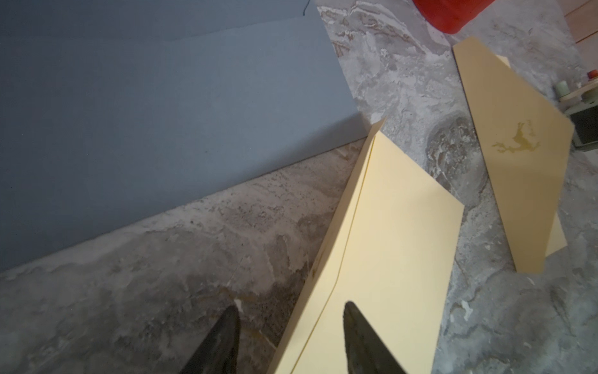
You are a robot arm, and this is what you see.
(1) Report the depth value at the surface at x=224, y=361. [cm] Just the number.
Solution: 7.1
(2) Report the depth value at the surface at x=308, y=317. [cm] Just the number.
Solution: 11.9
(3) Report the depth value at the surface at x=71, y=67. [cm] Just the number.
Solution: 9.8
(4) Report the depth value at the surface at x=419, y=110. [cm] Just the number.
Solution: 19.3
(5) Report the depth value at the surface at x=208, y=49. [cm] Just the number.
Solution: 12.7
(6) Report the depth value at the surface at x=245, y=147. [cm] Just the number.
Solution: 12.4
